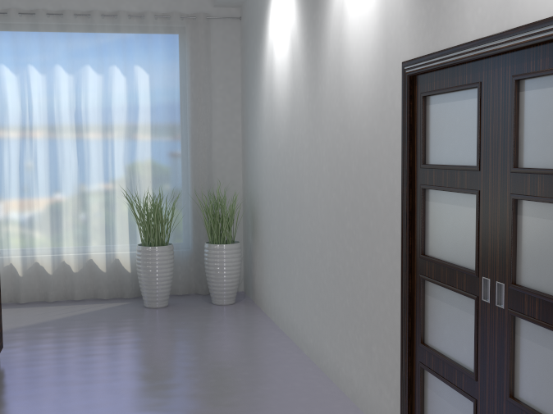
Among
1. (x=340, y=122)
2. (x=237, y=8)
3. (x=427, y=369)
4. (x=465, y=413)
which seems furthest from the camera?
(x=237, y=8)

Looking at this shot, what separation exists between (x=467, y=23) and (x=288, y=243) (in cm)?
339

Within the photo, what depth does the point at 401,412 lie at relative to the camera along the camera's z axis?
388 cm

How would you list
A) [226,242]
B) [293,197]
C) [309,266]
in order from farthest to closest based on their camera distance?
[226,242]
[293,197]
[309,266]

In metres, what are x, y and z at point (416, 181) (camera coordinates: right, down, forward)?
(0.70, -0.13, 3.69)

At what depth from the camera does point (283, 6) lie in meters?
6.17

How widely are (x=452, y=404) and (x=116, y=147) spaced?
5.37m

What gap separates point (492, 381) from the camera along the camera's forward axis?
302cm

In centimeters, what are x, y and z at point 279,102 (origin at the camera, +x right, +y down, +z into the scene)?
(2, -92, 641)

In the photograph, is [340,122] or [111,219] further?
[111,219]

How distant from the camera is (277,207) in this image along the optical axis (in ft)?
21.6

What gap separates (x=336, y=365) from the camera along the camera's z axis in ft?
16.4

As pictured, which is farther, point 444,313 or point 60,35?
point 60,35

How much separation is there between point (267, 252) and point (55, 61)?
308cm

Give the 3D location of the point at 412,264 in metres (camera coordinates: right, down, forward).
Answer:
(0.70, 0.30, 3.77)

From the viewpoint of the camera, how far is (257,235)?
296 inches

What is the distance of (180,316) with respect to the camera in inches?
279

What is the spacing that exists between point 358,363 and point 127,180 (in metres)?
4.12

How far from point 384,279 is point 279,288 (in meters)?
2.60

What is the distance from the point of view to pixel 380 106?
4085 millimetres

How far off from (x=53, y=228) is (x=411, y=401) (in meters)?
5.05

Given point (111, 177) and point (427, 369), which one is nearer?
point (427, 369)

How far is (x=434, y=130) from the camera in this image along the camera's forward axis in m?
3.51
